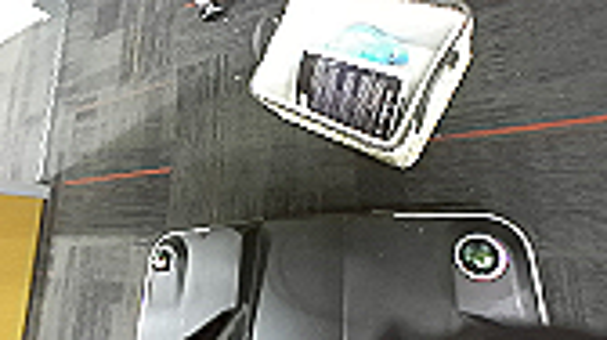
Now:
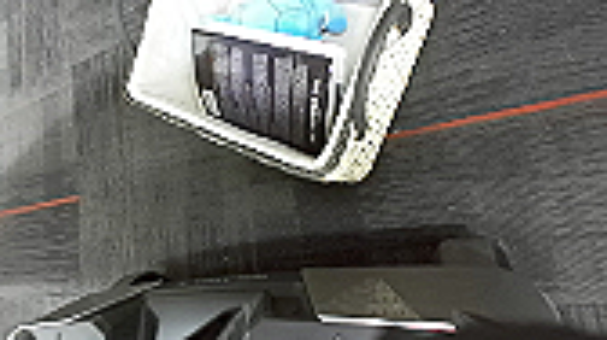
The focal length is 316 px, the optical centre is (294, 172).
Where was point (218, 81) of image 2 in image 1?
[314, 88]
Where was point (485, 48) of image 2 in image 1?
[505, 85]
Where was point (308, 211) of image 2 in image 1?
[366, 187]
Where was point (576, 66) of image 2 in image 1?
[566, 101]
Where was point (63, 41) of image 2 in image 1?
[173, 49]
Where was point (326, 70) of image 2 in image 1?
[398, 87]
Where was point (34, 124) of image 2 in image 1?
[138, 110]
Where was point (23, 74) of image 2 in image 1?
[134, 70]
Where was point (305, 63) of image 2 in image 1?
[383, 81]
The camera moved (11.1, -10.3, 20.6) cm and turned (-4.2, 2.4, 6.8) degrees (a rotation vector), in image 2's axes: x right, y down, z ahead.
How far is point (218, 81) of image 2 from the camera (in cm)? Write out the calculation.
Match in image 1: (314, 88)
Lens distortion: small
Without the rotation = (314, 88) rotated by (4.2, -2.4, -6.8) degrees = (289, 62)
Parallax in x = 289 - 218 = 71 px
Pixels from centre = 289 - 294 = -5 px
Depth = (focal length × move right - pixels from centre × move ahead) / parallax = (316 × 11.1 - (-5) × 20.6) / 71 = (3507.6 - (-103)) / 71 = 3610.6 / 71 = 50.9 cm
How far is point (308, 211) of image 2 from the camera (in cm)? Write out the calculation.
Match in image 1: (366, 187)
Lens distortion: small
Without the rotation = (366, 187) rotated by (4.2, -2.4, -6.8) degrees = (352, 156)
Parallax in y = 156 - 211 = -55 px
Pixels from centre = 156 - 172 = -16 px
Depth = (focal length × move down - pixels from centre × move ahead) / parallax = (316 × (-10.3) - (-16) × 20.6) / (-55) = (-3254.8 - (-329.6)) / (-55) = -2925.2 / (-55) = 53.2 cm
